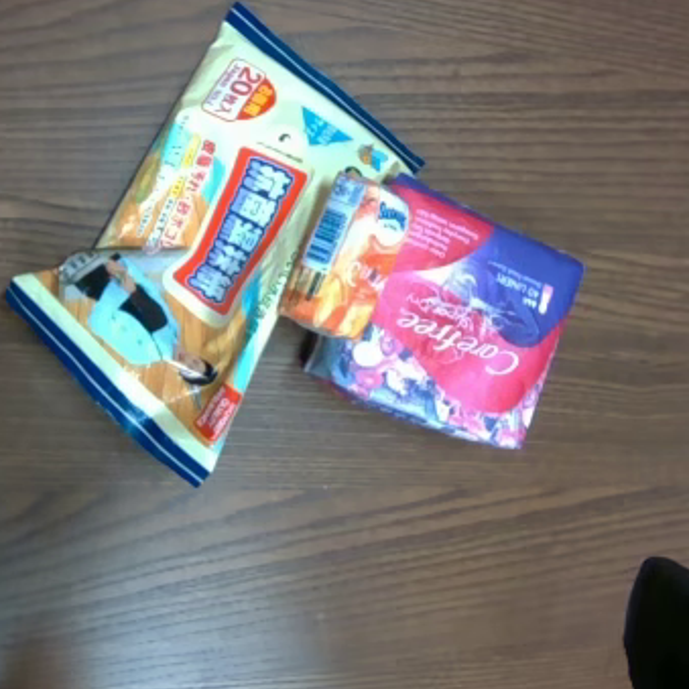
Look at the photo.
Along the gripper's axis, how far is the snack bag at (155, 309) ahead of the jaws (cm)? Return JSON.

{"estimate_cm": 24.3}

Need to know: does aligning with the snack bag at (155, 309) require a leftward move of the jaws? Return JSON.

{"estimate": true}

